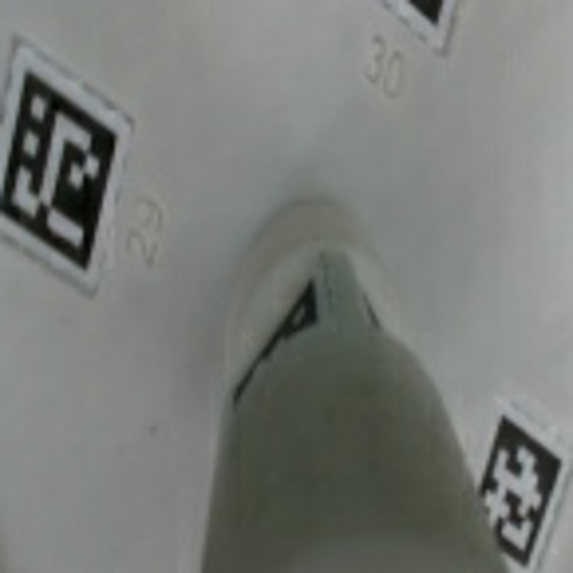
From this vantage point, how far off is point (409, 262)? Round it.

Around 15 cm.

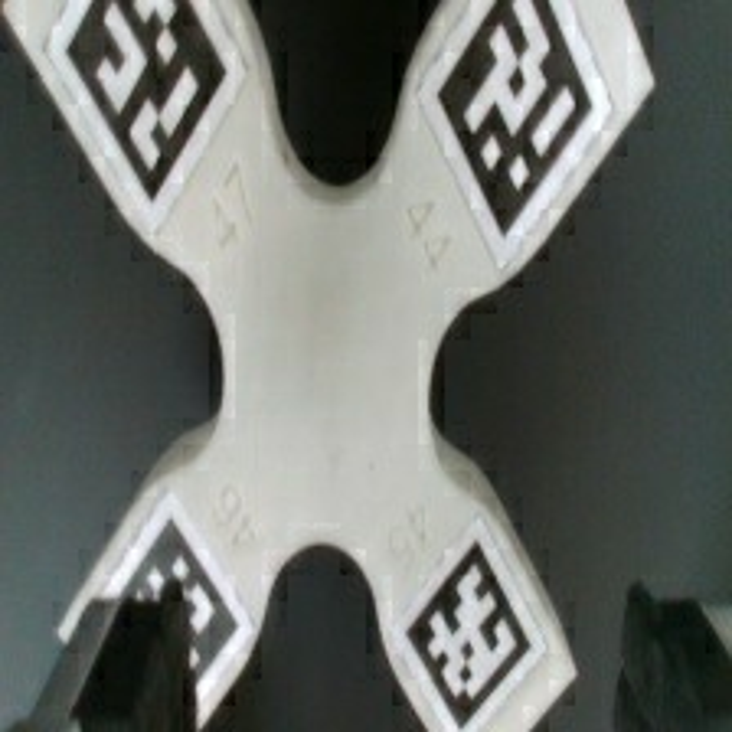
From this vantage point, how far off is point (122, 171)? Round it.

Around 9 cm.

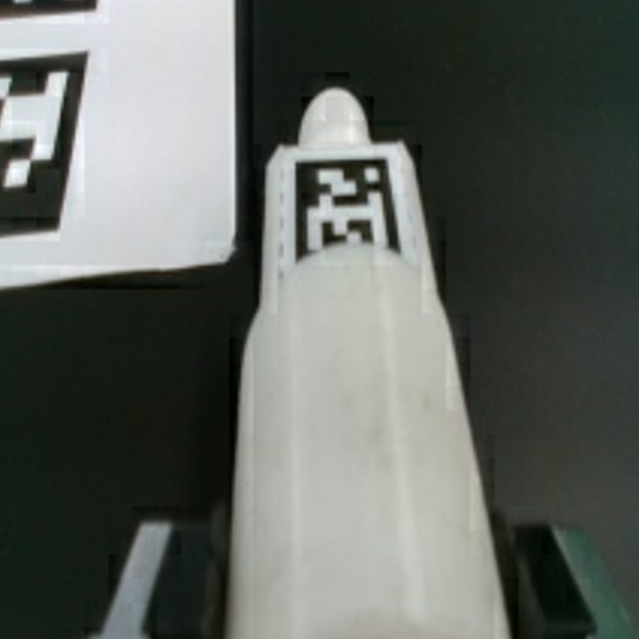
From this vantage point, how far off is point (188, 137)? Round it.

Around 15 cm.

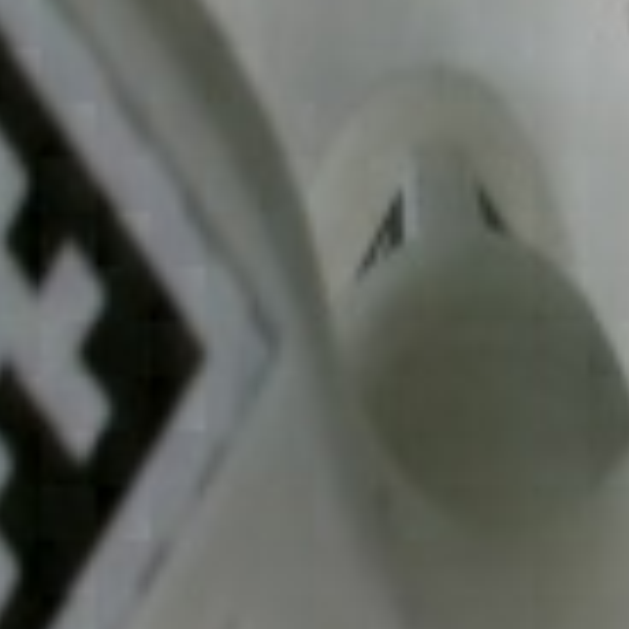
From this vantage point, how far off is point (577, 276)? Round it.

Around 17 cm.

